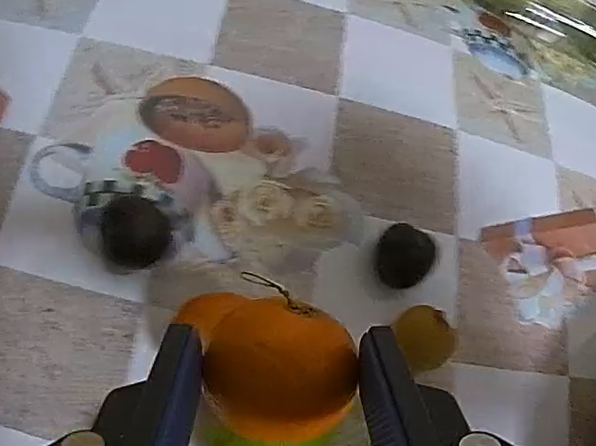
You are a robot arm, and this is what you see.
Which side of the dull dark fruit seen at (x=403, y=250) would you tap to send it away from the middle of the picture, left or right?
left

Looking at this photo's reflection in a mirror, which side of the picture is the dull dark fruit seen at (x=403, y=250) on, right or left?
left

